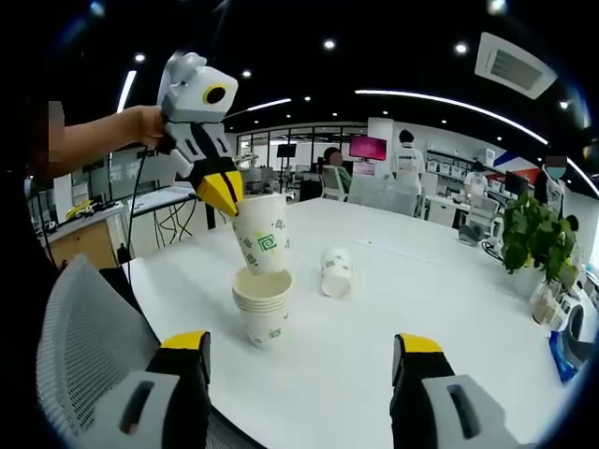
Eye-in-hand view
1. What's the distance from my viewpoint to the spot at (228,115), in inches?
about 184.1 inches
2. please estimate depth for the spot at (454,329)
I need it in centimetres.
about 25.5 centimetres
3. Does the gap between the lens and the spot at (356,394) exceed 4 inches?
yes
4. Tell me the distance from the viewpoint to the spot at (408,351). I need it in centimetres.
about 7.8 centimetres
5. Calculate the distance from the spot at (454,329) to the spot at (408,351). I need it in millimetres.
about 311 millimetres
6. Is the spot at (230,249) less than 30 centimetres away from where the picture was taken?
no
